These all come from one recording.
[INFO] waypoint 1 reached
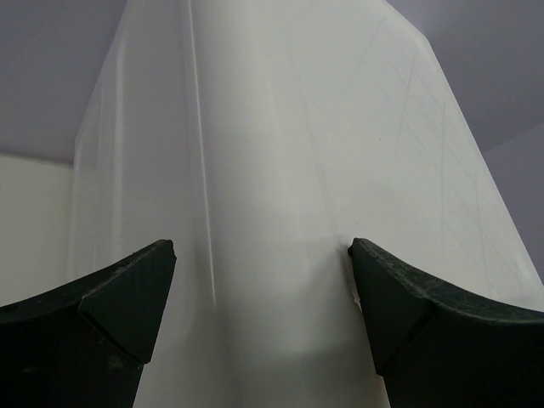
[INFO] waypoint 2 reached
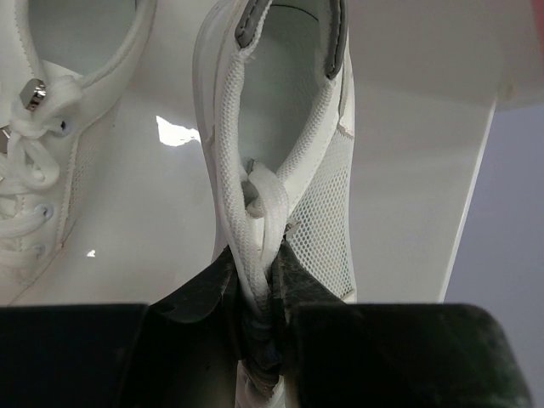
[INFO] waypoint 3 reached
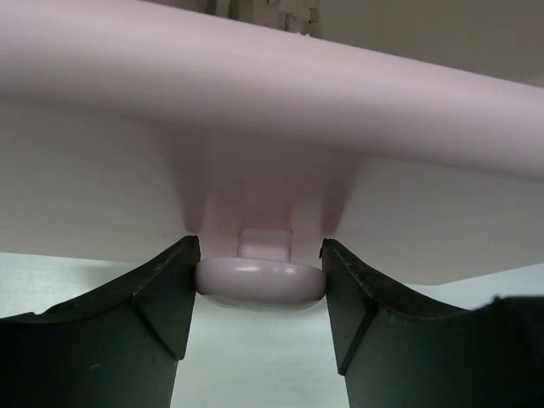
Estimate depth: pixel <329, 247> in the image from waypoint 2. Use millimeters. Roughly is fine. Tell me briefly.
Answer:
It's about 147 mm away.
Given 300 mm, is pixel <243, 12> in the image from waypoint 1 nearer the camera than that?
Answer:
yep
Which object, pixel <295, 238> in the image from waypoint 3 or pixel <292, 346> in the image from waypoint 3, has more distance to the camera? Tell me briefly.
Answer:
pixel <292, 346> in the image from waypoint 3
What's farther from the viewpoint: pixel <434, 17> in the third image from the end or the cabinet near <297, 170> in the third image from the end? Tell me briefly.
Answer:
That's pixel <434, 17> in the third image from the end.
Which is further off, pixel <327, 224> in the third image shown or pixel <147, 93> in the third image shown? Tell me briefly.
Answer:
I'd go with pixel <327, 224> in the third image shown.
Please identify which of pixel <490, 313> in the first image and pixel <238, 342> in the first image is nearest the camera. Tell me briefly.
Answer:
It's pixel <490, 313> in the first image.
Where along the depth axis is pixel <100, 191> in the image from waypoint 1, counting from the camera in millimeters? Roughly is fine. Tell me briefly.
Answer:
Pixel <100, 191> in the image from waypoint 1 sits about 320 mm away.
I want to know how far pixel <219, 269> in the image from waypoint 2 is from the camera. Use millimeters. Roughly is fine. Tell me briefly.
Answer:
Depth: 105 mm.
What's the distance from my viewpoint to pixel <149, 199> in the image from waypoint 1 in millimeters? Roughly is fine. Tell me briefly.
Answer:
It's roughly 210 mm from the lens.
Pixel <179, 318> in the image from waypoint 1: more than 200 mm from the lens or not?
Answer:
nope
